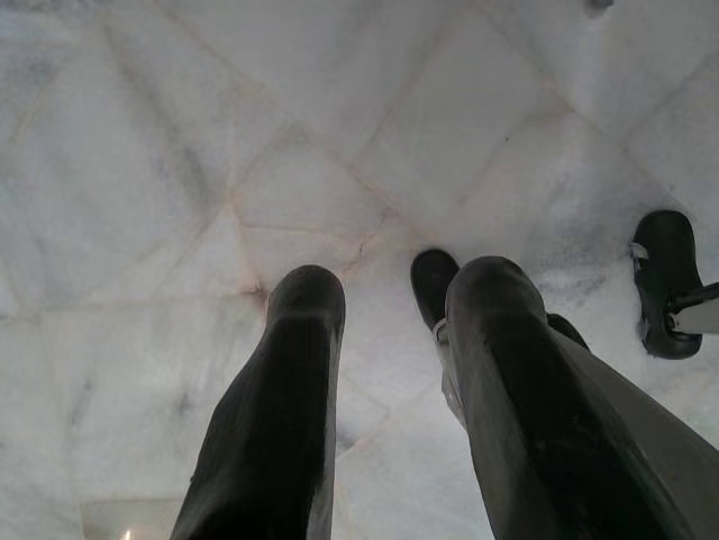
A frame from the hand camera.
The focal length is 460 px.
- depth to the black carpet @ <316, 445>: Not in this picture
